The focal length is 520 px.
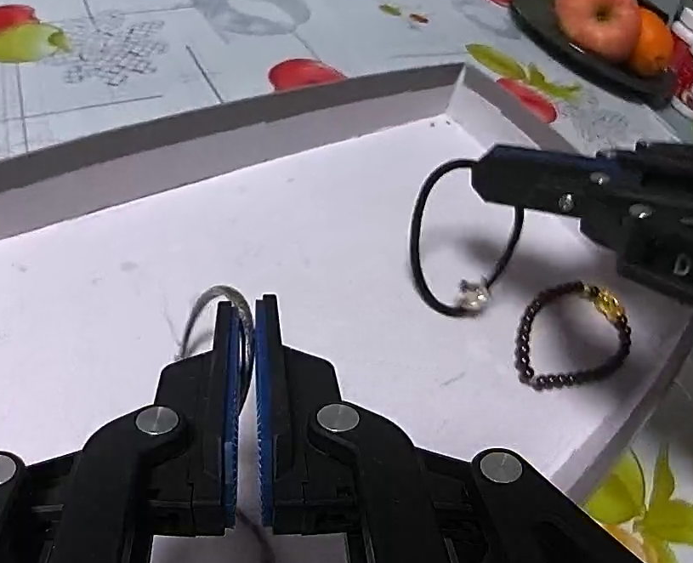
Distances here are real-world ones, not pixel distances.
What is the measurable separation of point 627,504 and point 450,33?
37.1cm

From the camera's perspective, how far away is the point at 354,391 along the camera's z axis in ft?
0.59

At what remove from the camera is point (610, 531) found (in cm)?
17.1

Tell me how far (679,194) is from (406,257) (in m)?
0.12

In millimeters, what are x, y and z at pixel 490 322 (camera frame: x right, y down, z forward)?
(61, 19, 216)

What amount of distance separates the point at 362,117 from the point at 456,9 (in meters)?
0.27

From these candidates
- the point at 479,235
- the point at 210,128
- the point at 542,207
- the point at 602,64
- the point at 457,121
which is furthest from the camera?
the point at 602,64

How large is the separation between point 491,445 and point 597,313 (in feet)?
0.32

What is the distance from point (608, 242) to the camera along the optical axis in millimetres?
145

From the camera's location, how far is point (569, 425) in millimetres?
194

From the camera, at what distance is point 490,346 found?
0.21 metres

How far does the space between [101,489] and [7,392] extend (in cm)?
10.4

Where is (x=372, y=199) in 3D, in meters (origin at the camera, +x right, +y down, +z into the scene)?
(0.012, -0.038, 0.242)

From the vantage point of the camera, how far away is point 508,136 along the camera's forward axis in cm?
27.8

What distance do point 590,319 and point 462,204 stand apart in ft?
0.28

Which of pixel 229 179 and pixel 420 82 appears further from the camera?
pixel 420 82

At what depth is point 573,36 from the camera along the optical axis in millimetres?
400

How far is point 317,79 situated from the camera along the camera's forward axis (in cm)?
30.3

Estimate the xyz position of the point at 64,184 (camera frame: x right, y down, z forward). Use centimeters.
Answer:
(-10.6, -3.4, 17.4)

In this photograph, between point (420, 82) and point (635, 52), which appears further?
point (635, 52)

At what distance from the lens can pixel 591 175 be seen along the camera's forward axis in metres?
0.16

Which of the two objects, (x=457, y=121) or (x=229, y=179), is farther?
(x=457, y=121)

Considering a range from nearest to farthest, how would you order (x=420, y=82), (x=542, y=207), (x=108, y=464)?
(x=108, y=464)
(x=542, y=207)
(x=420, y=82)
